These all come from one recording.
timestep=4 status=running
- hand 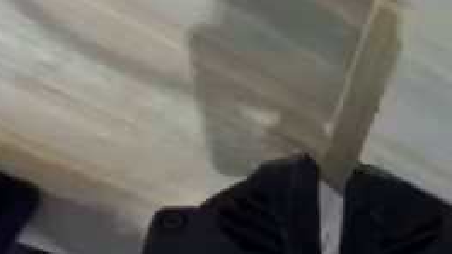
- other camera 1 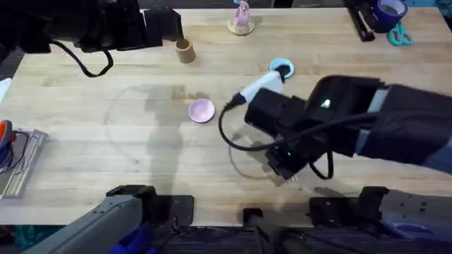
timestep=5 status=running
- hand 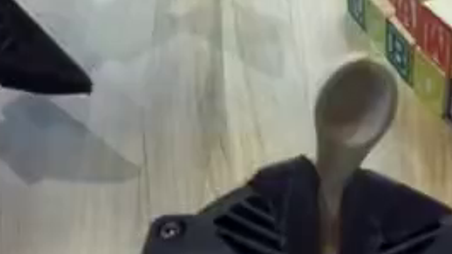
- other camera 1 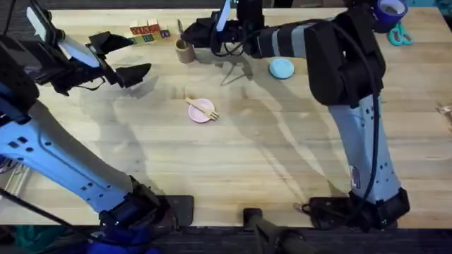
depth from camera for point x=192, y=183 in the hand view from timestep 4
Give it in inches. 9.8
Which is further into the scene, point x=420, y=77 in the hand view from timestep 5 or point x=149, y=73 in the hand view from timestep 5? point x=149, y=73 in the hand view from timestep 5
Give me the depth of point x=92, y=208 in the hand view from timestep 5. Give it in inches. 12.6
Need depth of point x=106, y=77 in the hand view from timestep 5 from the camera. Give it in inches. 15.8
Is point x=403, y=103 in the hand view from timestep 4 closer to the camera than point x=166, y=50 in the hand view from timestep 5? yes
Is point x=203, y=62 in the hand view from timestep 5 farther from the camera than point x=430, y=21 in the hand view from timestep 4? yes
